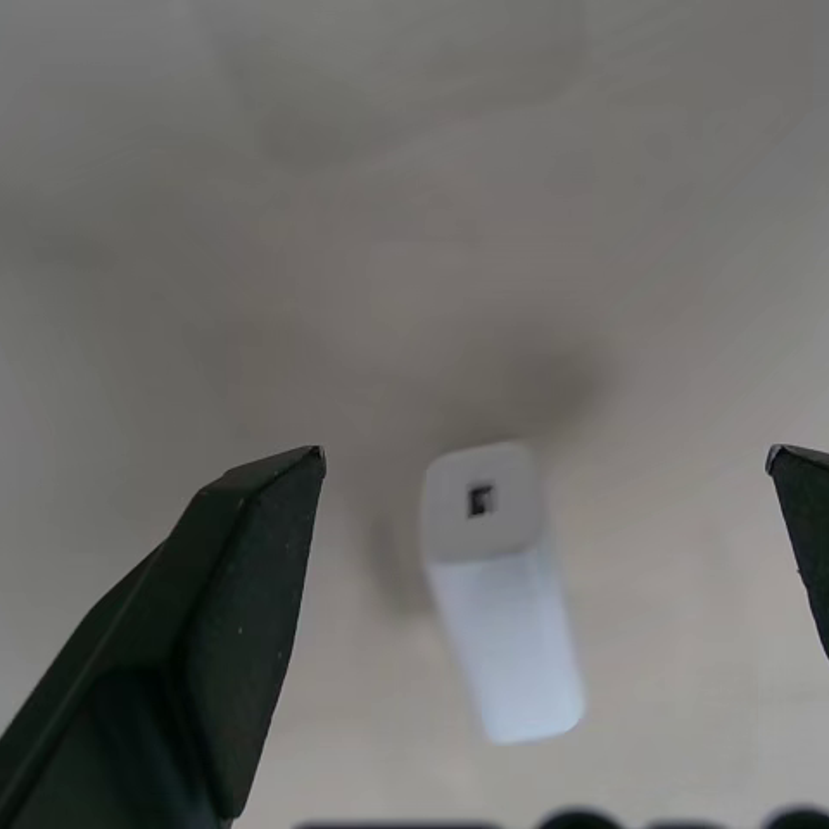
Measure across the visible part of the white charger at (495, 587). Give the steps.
True span ~ 6.1 cm
Endpoints: (467, 450), (527, 741)
Span in the image = sqrt((527 - 467)**2 + (741 - 450)**2) = 297 px
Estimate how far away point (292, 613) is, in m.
0.087
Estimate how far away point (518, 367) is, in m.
0.131
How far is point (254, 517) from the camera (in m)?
0.074
